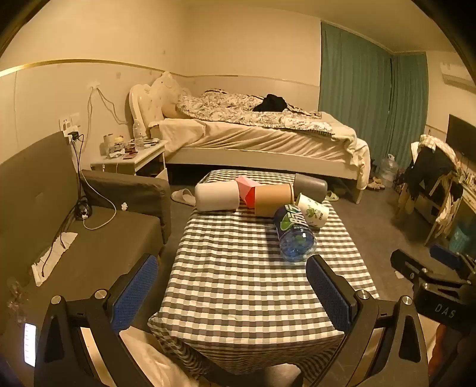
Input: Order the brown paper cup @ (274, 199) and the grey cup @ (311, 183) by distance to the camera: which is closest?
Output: the brown paper cup
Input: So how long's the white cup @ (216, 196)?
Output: 102 mm
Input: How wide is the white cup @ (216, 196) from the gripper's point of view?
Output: 69 mm
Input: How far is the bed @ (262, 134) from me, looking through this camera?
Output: 1306 mm
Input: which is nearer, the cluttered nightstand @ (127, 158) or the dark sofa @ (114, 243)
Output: the dark sofa
